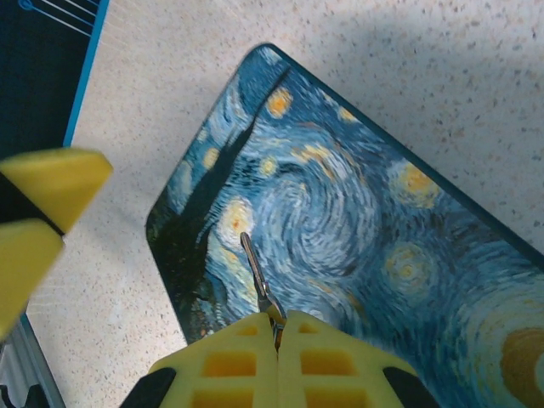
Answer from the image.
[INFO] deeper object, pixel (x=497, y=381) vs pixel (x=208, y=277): Pixel (x=208, y=277)
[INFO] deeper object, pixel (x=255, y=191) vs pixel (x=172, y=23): Pixel (x=172, y=23)
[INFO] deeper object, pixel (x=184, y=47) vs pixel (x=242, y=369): Pixel (x=184, y=47)
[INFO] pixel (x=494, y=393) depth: 7.9 centimetres
